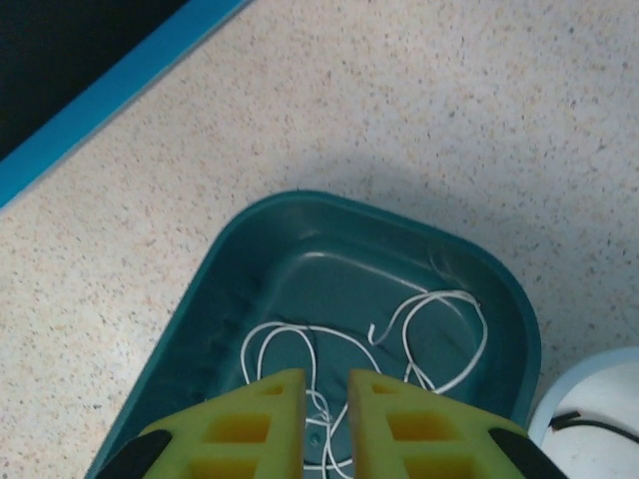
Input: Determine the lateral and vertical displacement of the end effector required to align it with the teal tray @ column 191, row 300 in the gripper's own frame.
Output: 6.8 cm left, 4.3 cm down.
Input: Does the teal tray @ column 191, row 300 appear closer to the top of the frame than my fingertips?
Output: Yes.
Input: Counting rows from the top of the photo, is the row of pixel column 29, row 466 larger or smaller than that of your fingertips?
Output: Larger.
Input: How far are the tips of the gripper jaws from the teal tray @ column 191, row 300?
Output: 12.7 cm.
